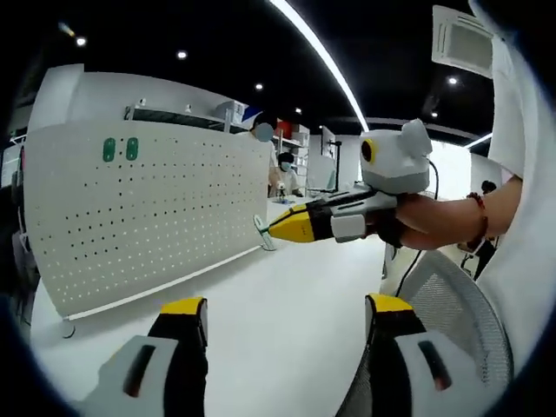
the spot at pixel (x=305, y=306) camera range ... 35.1 cm
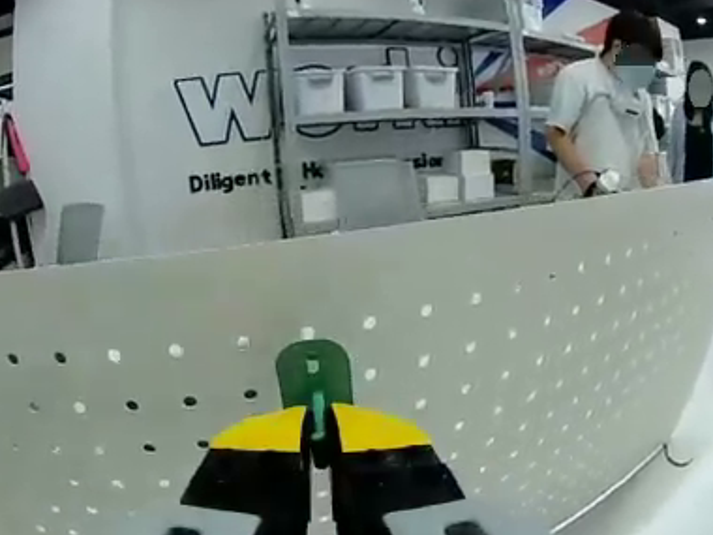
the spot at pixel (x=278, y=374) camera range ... 12.8 cm
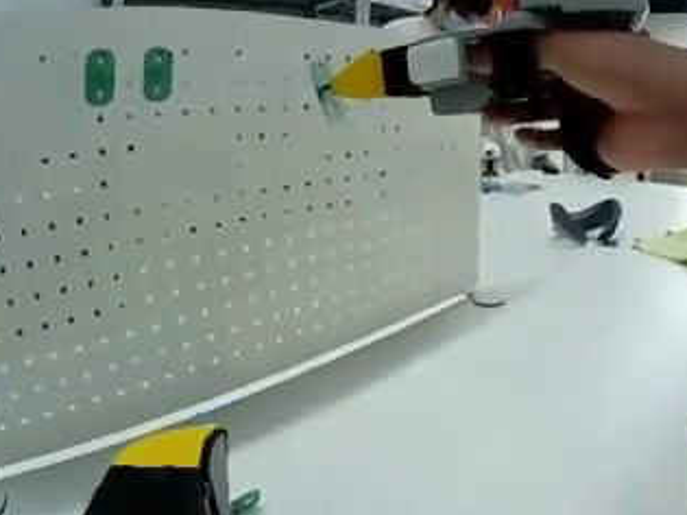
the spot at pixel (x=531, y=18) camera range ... 17.9 cm
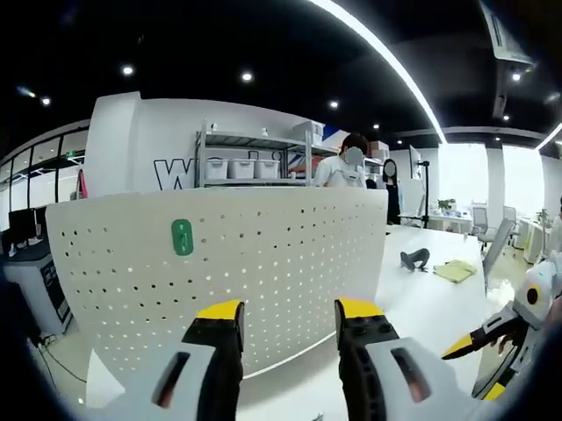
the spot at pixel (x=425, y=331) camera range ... 32.3 cm
